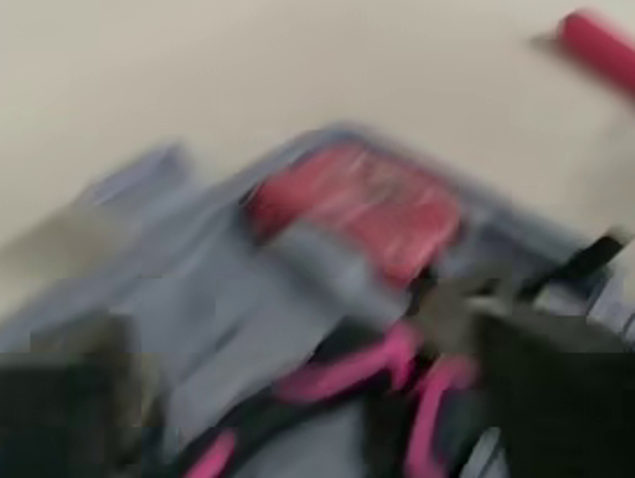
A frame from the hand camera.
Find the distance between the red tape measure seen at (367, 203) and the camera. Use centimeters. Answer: about 29.9 centimeters
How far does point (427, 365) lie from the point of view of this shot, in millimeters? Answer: about 251 millimeters
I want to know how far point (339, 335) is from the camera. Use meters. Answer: about 0.251 meters
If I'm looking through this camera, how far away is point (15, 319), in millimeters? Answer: about 229 millimeters
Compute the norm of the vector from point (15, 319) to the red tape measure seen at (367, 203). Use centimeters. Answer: about 12.1 centimeters
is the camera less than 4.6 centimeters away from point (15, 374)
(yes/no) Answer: no
